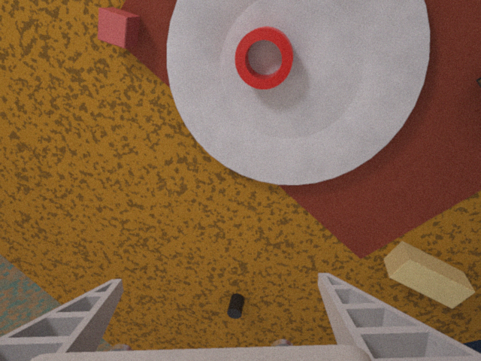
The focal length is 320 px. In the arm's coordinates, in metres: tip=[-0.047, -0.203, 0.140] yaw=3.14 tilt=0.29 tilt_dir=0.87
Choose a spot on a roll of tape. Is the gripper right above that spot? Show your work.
Roll of tape: pixel (246, 66)
Spot straight below the gripper: (271, 111)
Error right in the picture ≈ -0.021 m
Error up in the picture ≈ 0.045 m
Picture right, in the arm's axes = (cos(yaw), sin(yaw)) = (cos(3.14), sin(3.14)) = (-1.000, 0.002)
Picture up, in the arm's axes = (-sin(yaw), cos(yaw)) = (-0.002, -1.000)
Move = error right × picture right + error up × picture up = -0.021 × (-1.000, 0.002) + 0.045 × (-0.002, -1.000) = (0.021, -0.045) m
Target = tip + move = (-0.047, -0.203) + (0.021, -0.045) = (-0.026, -0.248) m
Length of the move = √(0.021² + (-0.045)²) = 0.050 m
Lined up (within 0.02 m)? 0.050 ≥ 0.02, so no
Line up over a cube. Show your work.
Cube: pixel (118, 27)
Spot straight below the gripper: (271, 111)
Error right in the picture ≈ -0.133 m
Error up in the picture ≈ 0.079 m
Picture right, in the arm's axes = (cos(yaw), sin(yaw)) = (cos(3.14), sin(3.14)) = (-1.000, 0.002)
Picture up, in the arm's axes = (-sin(yaw), cos(yaw)) = (-0.002, -1.000)
Move = error right × picture right + error up × picture up = -0.133 × (-1.000, 0.002) + 0.079 × (-0.002, -1.000) = (0.133, -0.079) m
Target = tip + move = (-0.047, -0.203) + (0.133, -0.079) = (0.086, -0.282) m
Length of the move = √(0.133² + (-0.079)²) = 0.155 m
Lined up before the move (within 0.02 m)? 0.155 ≥ 0.02, so no
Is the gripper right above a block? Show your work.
Block: pixel (428, 275)
Spot straight below the gripper: (271, 111)
Error right in the picture ≈ 0.176 m
Error up in the picture ≈ -0.171 m
Picture right, in the arm's axes = (cos(yaw), sin(yaw)) = (cos(3.14), sin(3.14)) = (-1.000, 0.002)
Picture up, in the arm's axes = (-sin(yaw), cos(yaw)) = (-0.002, -1.000)
Move = error right × picture right + error up × picture up = 0.176 × (-1.000, 0.002) + (-0.171) × (-0.002, -1.000) = (-0.176, 0.171) m
Target = tip + move = (-0.047, -0.203) + (-0.176, 0.171) = (-0.223, -0.032) m
Length of the move = √((-0.176)² + 0.171²) = 0.245 m
Lined up (within 0.02 m)? 0.245 ≥ 0.02, so no
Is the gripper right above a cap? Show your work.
Cap: pixel (235, 306)
Spot straight below the gripper: (271, 111)
Error right in the picture ≈ -0.043 m
Error up in the picture ≈ -0.271 m
Picture right, in the arm's axes = (cos(yaw), sin(yaw)) = (cos(3.14), sin(3.14)) = (-1.000, 0.002)
Picture up, in the arm's axes = (-sin(yaw), cos(yaw)) = (-0.002, -1.000)
Move = error right × picture right + error up × picture up = -0.043 × (-1.000, 0.002) + (-0.271) × (-0.002, -1.000) = (0.044, 0.271) m
Target = tip + move = (-0.047, -0.203) + (0.044, 0.271) = (-0.003, 0.068) m
Length of the move = √(0.044² + 0.271²) = 0.275 m
Lined up (within 0.02 m)? 0.275 ≥ 0.02, so no
